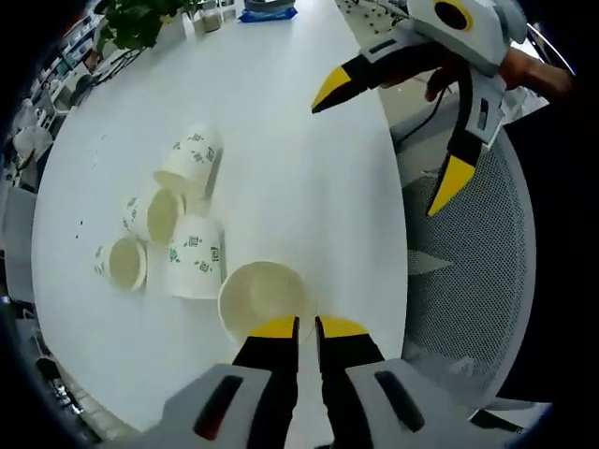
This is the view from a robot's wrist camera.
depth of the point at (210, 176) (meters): 0.245
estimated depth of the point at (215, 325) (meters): 0.210
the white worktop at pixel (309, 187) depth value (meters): 0.255
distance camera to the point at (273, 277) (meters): 0.161
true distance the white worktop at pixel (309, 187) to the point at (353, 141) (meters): 0.104
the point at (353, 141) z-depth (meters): 0.276
